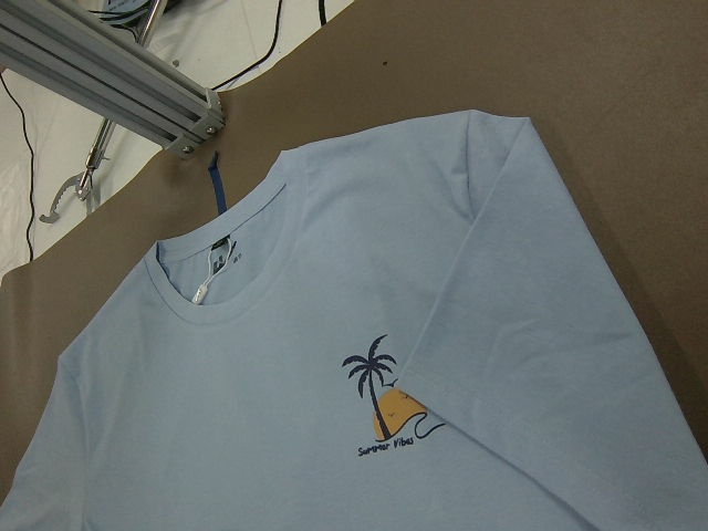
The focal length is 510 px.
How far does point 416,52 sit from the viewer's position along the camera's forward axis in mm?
382

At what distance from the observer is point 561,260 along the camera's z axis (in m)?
0.287

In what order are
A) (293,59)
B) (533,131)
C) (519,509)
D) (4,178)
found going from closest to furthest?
1. (519,509)
2. (533,131)
3. (293,59)
4. (4,178)

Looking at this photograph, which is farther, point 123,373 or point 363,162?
point 123,373

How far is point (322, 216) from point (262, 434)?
0.166m

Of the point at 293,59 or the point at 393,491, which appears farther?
the point at 293,59

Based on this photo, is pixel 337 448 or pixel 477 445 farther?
pixel 337 448

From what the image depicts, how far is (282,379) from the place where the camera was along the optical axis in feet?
1.225

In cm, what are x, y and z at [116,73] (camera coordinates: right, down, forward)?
(-18.6, -14.8, 39.8)

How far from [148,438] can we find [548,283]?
0.347 m

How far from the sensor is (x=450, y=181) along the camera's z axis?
339 millimetres

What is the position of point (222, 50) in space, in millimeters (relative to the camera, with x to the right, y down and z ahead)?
(-180, -290, 695)

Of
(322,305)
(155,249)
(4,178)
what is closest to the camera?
(322,305)

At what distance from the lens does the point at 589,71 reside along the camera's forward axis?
0.307 metres

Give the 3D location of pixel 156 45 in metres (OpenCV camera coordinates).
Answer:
(-0.308, -0.338, 0.792)

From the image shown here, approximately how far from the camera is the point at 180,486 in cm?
40.1

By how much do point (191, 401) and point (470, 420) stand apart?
0.237m

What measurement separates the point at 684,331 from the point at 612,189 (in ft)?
0.274

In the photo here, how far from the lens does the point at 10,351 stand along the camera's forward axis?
1.963 feet

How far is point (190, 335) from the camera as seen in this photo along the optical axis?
43.7cm

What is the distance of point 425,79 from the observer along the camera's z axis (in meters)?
0.372

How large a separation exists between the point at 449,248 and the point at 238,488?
0.230 meters

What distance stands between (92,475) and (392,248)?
0.351 m
